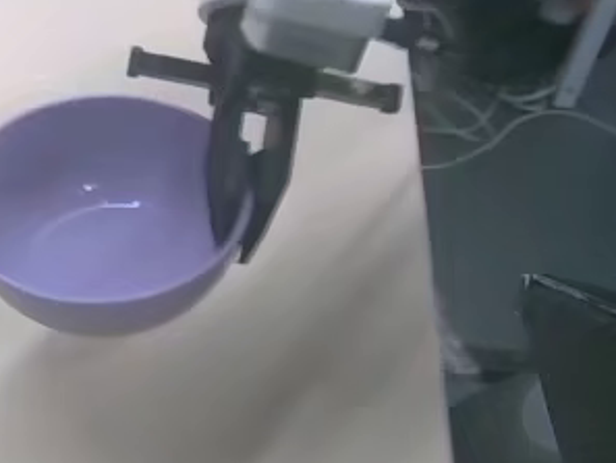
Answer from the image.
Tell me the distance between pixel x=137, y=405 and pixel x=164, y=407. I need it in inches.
0.5

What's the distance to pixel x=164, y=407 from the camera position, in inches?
15.1

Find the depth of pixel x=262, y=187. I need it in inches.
13.4

